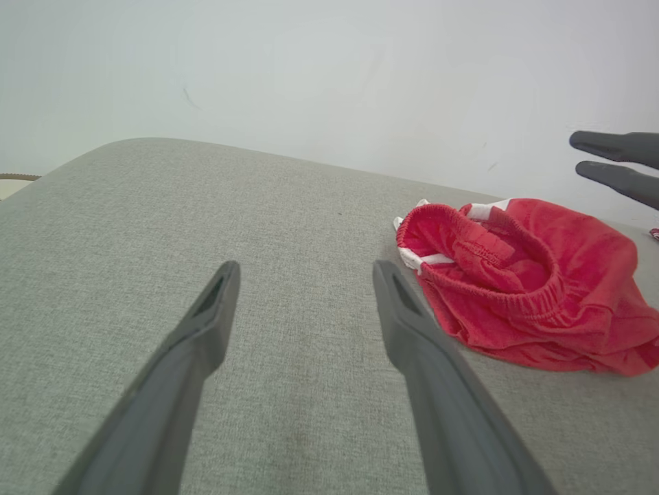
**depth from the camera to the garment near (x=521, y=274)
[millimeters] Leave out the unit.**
212

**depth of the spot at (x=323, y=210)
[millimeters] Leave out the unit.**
310

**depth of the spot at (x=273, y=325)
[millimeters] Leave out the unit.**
198

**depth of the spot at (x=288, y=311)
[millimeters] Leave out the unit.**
208

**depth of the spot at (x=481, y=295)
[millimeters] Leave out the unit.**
206

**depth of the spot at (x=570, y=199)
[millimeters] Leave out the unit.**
648

